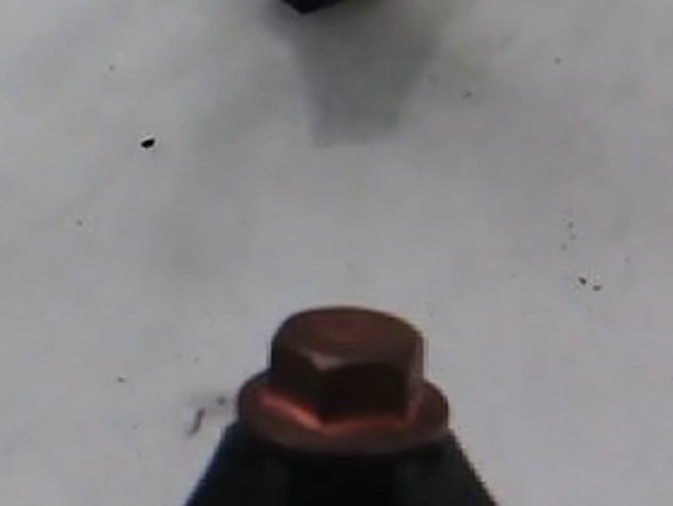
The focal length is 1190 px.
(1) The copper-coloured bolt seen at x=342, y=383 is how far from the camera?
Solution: 10.2 cm
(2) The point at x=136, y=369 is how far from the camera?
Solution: 27.0 cm
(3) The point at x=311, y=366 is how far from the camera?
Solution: 10.2 cm
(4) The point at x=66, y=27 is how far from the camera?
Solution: 36.2 cm
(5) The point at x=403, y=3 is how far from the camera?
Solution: 32.7 cm
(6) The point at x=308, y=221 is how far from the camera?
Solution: 28.5 cm
